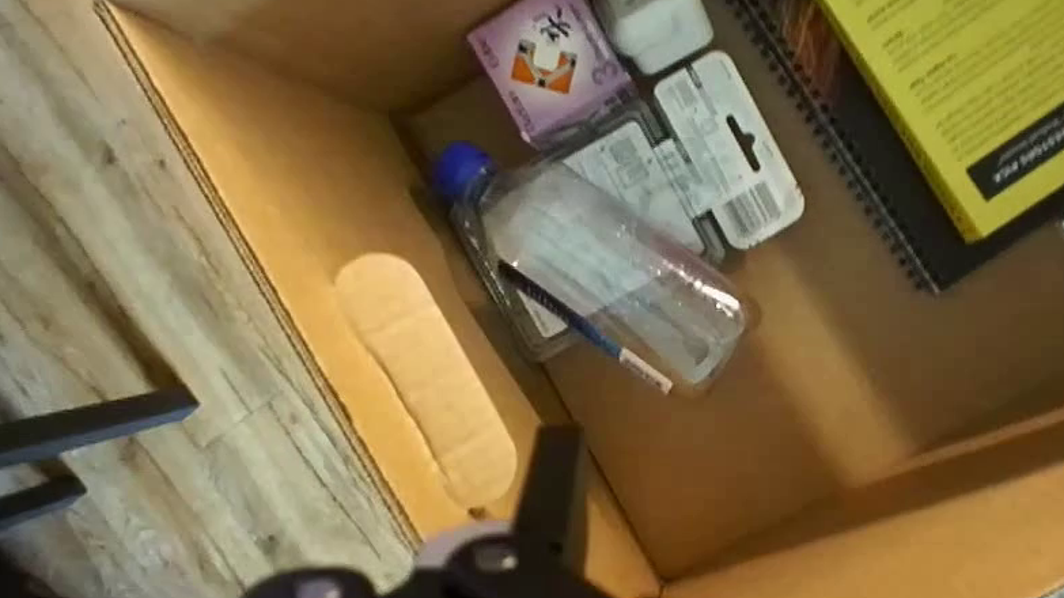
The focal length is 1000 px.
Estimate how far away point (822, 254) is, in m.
0.550
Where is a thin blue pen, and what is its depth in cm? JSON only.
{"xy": [583, 325], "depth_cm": 54.0}
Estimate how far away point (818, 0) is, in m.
0.516
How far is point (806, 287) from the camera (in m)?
0.553
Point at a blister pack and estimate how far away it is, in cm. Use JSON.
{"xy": [734, 152], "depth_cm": 53.1}
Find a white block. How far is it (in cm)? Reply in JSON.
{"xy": [654, 10], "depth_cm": 49.4}
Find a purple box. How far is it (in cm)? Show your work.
Position in the image: (551, 56)
Endpoints: (516, 1), (585, 121)
Span in the image = √((585 - 516)² + (121 - 1)²) = 138 px
True span ≈ 6.7 cm
Depth = focal length · true span / span in the image = 1000 · 6.7 / 138 = 48.6 cm
